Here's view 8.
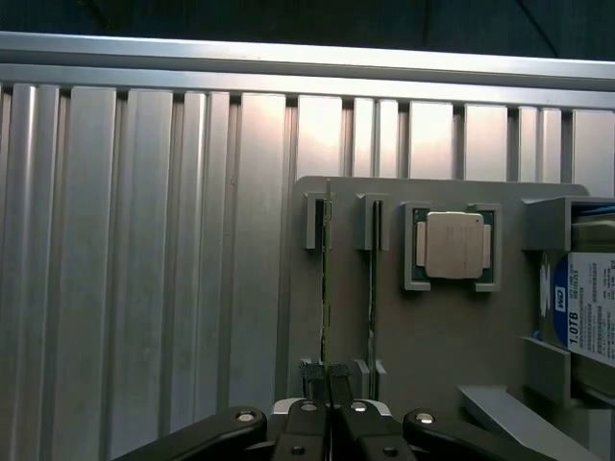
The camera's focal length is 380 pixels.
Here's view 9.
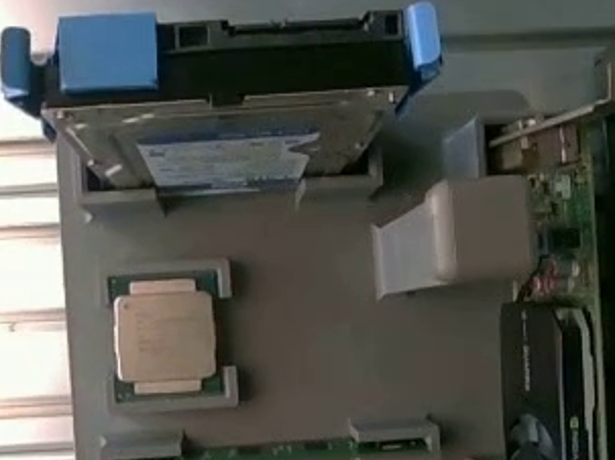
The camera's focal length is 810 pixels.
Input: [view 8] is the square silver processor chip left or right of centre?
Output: Right
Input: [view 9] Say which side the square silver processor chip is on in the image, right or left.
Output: Left
